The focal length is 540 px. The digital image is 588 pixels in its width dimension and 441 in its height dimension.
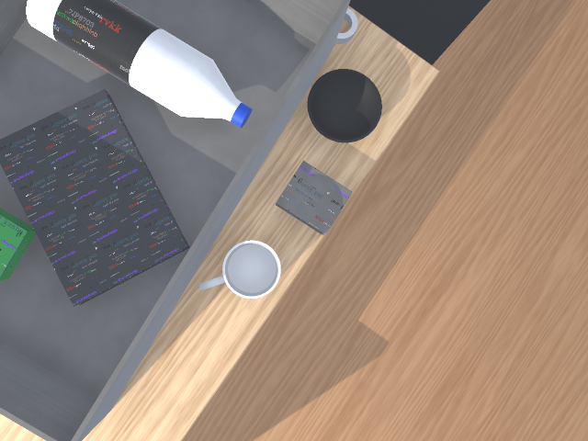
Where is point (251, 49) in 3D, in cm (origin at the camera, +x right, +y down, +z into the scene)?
(-6.2, -25.0, 79.5)

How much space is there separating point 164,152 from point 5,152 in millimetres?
209

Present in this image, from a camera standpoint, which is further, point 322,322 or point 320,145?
point 322,322

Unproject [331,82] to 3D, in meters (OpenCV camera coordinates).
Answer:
(0.054, -0.201, 0.790)

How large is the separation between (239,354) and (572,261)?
1238 millimetres

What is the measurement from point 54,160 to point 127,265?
0.174 m

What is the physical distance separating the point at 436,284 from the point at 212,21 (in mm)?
1057

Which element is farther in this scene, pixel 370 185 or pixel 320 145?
pixel 370 185

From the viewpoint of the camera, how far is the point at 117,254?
0.733 m

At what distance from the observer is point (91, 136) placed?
742 millimetres

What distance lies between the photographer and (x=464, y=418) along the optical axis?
5.088ft

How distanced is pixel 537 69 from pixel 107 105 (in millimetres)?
1374

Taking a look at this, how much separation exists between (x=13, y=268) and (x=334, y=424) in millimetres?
1056

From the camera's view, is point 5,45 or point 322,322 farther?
point 322,322

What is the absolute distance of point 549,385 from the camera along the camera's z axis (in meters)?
1.576

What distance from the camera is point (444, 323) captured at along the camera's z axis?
1568 mm

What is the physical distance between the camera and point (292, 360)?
1.529 metres

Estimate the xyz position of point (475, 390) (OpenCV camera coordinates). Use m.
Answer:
(0.520, 0.488, 1.559)

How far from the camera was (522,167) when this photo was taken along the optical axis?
1.621 meters

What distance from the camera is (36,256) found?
0.751m

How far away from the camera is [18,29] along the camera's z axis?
0.773 metres
